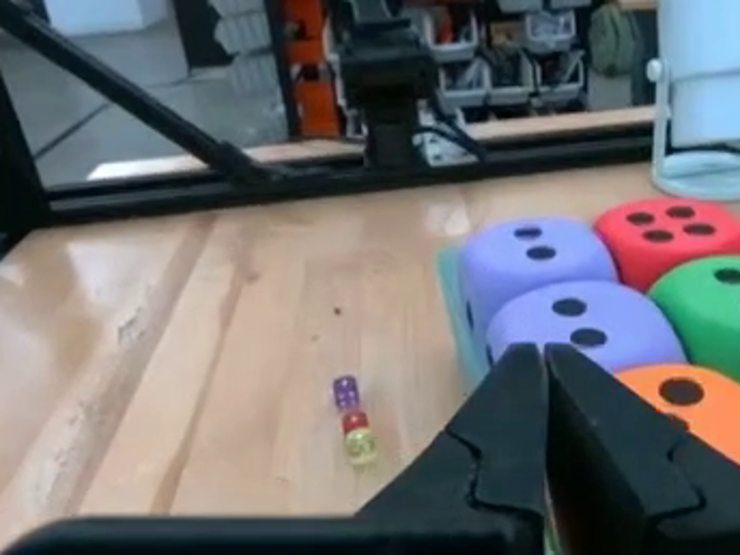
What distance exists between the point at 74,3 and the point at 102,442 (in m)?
5.542

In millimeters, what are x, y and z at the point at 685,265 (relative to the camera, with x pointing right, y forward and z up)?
(162, 341, 6)

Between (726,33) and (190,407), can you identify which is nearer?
(190,407)

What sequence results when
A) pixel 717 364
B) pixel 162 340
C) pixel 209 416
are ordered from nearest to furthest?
pixel 717 364 < pixel 209 416 < pixel 162 340

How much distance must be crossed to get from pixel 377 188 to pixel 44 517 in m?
0.418

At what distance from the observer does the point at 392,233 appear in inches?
24.12

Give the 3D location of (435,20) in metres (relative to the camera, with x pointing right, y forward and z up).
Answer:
(0.212, 2.194, 0.817)

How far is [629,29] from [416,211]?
1.819 meters

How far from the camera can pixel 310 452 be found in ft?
1.268

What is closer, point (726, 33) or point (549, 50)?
point (726, 33)

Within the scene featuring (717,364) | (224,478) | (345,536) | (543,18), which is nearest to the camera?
(345,536)

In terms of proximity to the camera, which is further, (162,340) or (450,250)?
(450,250)

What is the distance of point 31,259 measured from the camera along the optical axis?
66.8 centimetres

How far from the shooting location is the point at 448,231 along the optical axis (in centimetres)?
60.2

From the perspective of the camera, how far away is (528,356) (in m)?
0.098

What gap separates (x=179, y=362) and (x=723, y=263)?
34.1 centimetres

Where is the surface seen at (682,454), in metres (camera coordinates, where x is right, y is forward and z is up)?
(0.031, 0.066, -0.018)

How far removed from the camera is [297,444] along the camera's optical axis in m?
0.395

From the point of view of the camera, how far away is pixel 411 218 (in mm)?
635

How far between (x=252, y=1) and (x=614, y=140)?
86.29 inches

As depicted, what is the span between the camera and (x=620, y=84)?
7.243 feet

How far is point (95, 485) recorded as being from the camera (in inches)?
15.46
